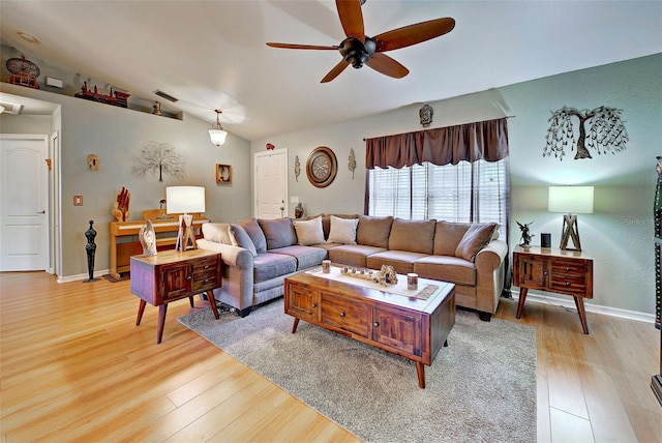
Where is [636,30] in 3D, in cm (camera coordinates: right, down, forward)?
(258, -161, 231)

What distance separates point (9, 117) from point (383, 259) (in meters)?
6.26

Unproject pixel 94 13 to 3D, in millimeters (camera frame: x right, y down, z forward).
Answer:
(-2573, -2258, 2980)

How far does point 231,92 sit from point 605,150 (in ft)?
15.8

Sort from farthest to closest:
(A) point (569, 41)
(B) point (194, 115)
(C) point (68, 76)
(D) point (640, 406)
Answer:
(B) point (194, 115)
(C) point (68, 76)
(A) point (569, 41)
(D) point (640, 406)

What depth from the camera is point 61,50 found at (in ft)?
12.3

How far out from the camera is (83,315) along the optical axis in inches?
114

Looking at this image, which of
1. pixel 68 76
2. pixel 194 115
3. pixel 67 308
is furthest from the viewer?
pixel 194 115

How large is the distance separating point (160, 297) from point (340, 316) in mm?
1534

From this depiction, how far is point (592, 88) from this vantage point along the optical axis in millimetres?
2871

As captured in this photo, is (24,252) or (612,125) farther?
(24,252)

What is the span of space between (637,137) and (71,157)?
23.1 ft

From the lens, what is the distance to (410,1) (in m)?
2.22

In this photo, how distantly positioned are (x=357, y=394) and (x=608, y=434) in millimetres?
1312

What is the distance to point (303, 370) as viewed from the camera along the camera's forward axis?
6.37 feet

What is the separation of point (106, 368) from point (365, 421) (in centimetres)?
187

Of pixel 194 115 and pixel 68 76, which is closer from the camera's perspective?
pixel 68 76

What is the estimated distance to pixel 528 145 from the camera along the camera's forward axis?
3.25 m

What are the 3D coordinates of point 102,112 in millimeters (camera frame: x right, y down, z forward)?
(-3642, -1743, 4371)

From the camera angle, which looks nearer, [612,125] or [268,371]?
[268,371]

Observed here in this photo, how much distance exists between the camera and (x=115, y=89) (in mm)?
4664

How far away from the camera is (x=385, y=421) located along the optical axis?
1489mm

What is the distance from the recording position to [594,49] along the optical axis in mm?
2559
